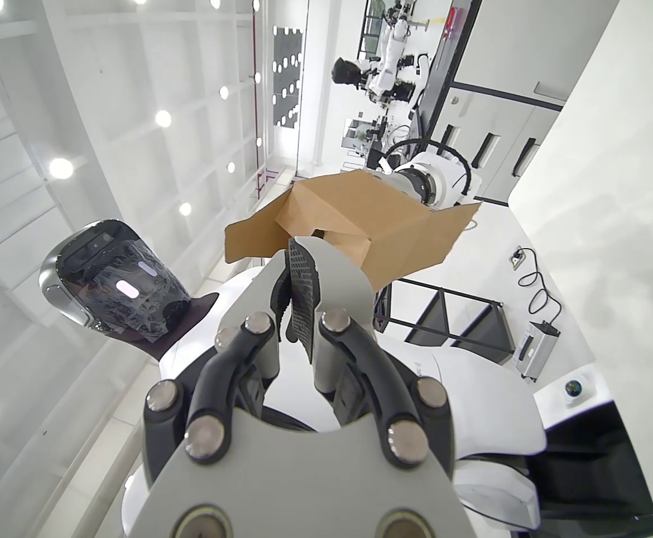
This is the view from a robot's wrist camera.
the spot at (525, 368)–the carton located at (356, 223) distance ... 1.67 meters.
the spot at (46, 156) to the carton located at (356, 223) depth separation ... 2.77 meters.
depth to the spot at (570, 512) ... 0.62 meters.
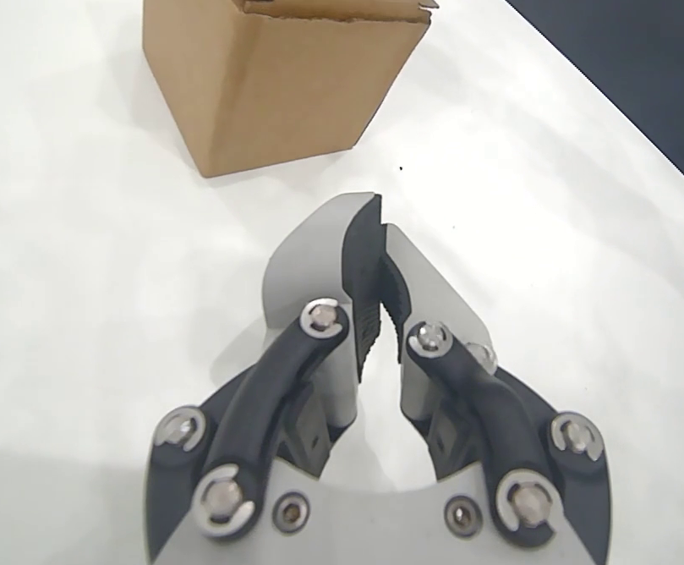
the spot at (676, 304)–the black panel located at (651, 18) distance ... 0.79 meters.
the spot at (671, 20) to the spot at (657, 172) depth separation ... 0.31 meters.
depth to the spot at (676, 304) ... 0.28 meters.
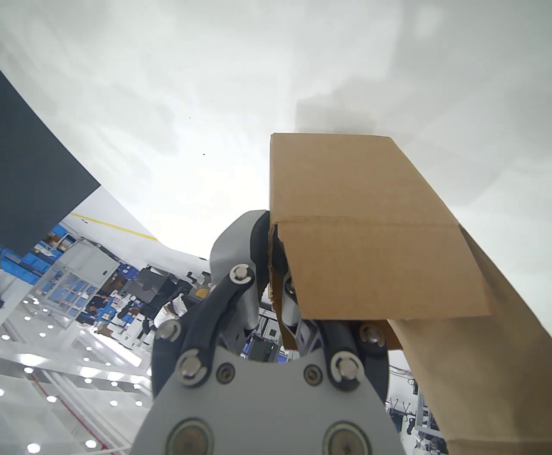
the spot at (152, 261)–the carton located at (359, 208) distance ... 4.43 meters.
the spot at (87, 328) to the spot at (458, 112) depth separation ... 4.88 meters.
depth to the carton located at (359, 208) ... 0.10 meters.
